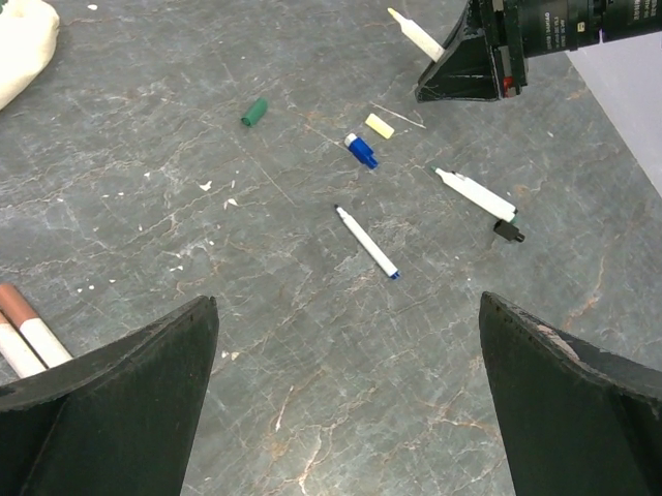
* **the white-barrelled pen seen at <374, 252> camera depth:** 15.9 in
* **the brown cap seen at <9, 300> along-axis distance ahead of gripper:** 3.0 in
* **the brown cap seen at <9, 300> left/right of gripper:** left
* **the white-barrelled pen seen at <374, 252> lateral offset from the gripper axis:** 0.9 in to the right
